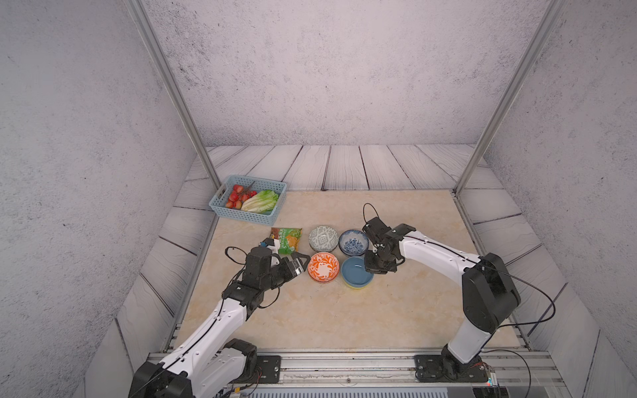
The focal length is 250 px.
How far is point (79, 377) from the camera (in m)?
0.556
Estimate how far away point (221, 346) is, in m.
0.507
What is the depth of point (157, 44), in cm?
78.1
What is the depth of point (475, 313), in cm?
48.4
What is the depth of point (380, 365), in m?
0.757
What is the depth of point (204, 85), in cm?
89.1
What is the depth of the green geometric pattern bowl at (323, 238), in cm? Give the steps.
Edges: (310, 232), (336, 245)
Real size ≈ 11.5 cm
Apparent size = √((336 − 310)² + (245 − 232)²) = 29 px
Depth = focal length × real size ÷ apparent size = 250 × 11.5 ÷ 29 = 99.1 cm
